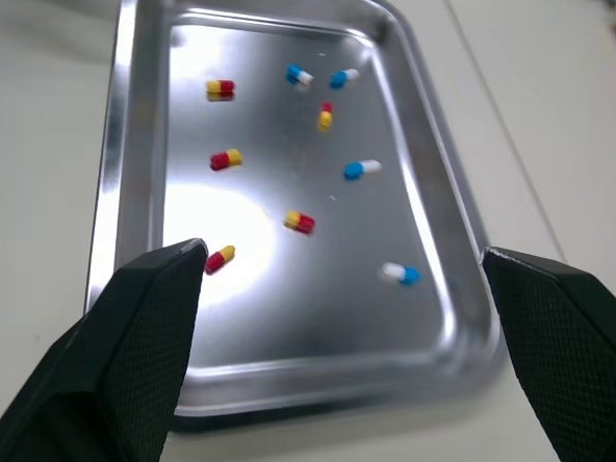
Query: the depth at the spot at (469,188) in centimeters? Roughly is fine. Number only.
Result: 25
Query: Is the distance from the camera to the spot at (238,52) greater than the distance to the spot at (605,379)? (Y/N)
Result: Y
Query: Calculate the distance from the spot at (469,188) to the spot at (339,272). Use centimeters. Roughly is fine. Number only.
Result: 10
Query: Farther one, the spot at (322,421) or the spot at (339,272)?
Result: spot at (339,272)
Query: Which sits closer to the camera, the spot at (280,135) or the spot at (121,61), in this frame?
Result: spot at (121,61)
